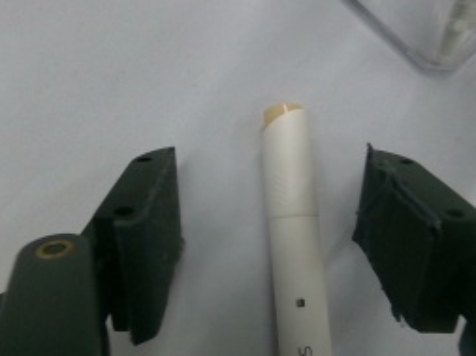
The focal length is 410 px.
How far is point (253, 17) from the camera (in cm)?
11.3
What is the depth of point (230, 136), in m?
0.11
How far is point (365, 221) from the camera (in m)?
0.10
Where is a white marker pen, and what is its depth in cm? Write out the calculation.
Location: (296, 268)
Edges: (272, 278), (324, 273)
Size in pixels = √((324 - 272)² + (278 - 273)²) = 52 px
Physical size ≈ 1.3 cm
Depth = focal length × physical size / size in pixels = 410 × 1.3 / 52 = 10.2 cm
